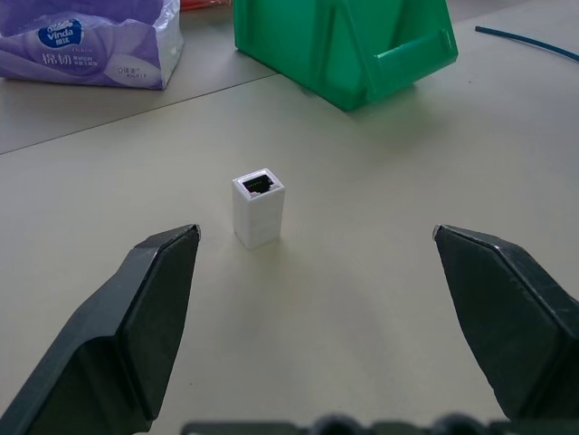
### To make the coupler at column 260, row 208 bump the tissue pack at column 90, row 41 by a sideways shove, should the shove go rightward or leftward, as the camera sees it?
leftward

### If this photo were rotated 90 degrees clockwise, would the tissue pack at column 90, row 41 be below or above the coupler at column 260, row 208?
above

